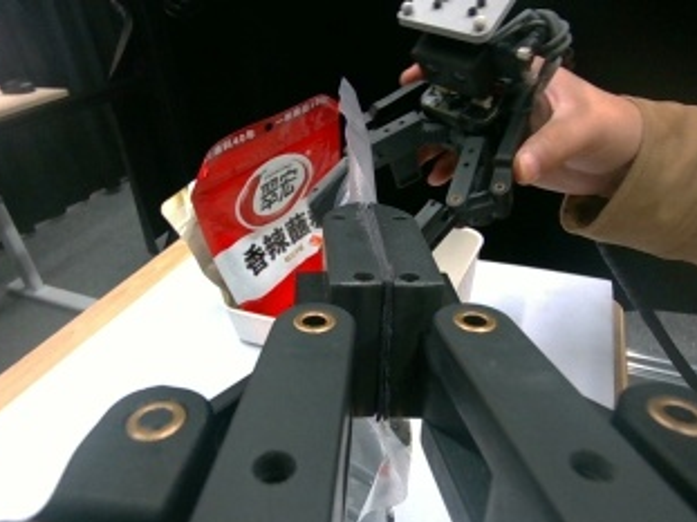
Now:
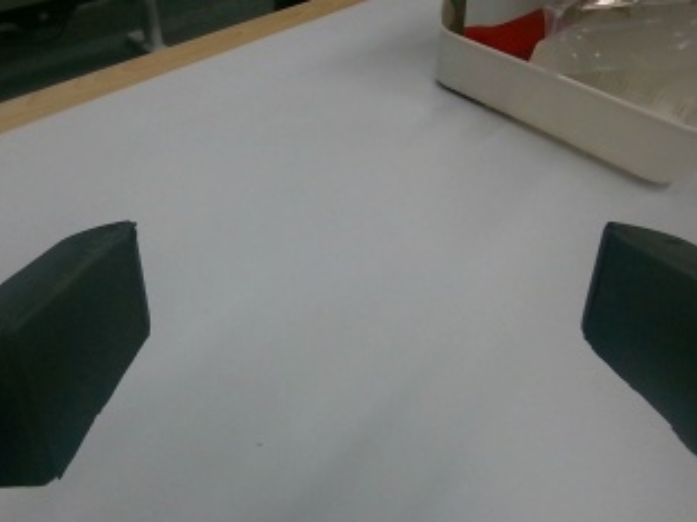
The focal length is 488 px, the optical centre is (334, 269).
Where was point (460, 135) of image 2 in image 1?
hidden
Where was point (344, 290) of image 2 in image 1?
out of view
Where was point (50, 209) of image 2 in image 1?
out of view
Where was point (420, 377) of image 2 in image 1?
out of view
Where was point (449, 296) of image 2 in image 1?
out of view
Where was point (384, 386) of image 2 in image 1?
out of view
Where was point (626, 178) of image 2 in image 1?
hidden
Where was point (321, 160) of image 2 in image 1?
hidden
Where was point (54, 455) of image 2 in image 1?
on the gripper
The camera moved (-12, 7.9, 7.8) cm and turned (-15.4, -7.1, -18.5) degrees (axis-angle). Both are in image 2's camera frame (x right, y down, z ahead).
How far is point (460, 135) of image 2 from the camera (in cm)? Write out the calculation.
In image 1: hidden, so can't triangulate
Depth by eye ≈ 37.9 cm
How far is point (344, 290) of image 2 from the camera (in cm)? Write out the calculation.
In image 1: out of view, so can't triangulate
Depth by eye ≈ 26.7 cm
